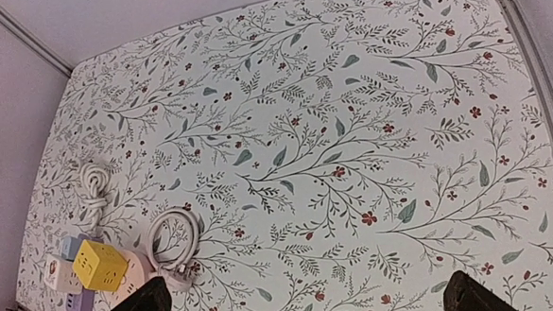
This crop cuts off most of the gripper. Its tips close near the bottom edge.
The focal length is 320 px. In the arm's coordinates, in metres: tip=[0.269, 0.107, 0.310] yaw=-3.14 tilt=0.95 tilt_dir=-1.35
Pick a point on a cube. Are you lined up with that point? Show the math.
Cube: pixel (99, 266)
Spot straight below the gripper: (381, 286)
Offset right in the image ≈ -0.380 m
Offset up in the image ≈ 0.012 m
Image right, in the arm's axes = (cos(yaw), sin(yaw)) = (cos(-3.14), sin(-3.14)) = (-1.000, -0.002)
Image up, in the arm's axes = (-sin(yaw), cos(yaw)) = (0.002, -1.000)
Move = offset right × image right + offset up × image up = -0.380 × (-1.000, -0.002) + 0.012 × (0.002, -1.000) = (0.380, -0.011) m
Target = tip + move = (0.269, 0.107) + (0.380, -0.011) = (0.649, 0.096) m
Distance to move = √(0.380² + (-0.011)²) = 0.380 m
Lined up (within 0.02 m)? 0.380 ≥ 0.02, so no
